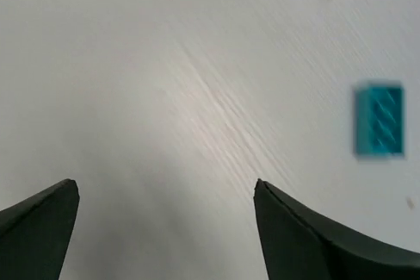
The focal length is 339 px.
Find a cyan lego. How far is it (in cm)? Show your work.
Location: (379, 118)
Opposite edges: (379, 83), (379, 156)
Size in the image = 156 - 83 = 73 px
Real size: about 6.3 cm
Depth = focal length * real size / size in the image = 339 * 6.3 / 73 = 29.3 cm
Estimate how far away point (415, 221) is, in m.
0.31
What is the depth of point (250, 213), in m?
0.31
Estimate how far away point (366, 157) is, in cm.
30.9
